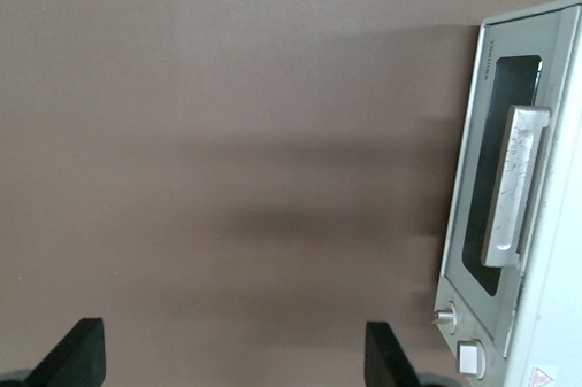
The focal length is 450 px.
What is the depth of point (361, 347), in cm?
60.3
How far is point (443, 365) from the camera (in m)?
0.605
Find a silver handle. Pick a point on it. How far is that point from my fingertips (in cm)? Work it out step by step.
Where the fingertips would meet: at (242, 321), depth: about 15.5 cm
Silver handle: at (527, 122), depth: about 34.0 cm
Ahead = object depth - fingertip depth = 34.0 - 15.5 = 18.5 cm
Right of the fingertips: about 20.8 cm
Down from the fingertips: about -9.0 cm
Straight-line distance = sqrt(ahead^2 + right^2 + down^2) = sqrt(18.5^2 + 20.8^2 + (-9.0)^2) = 29.3 cm
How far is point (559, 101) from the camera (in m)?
0.328
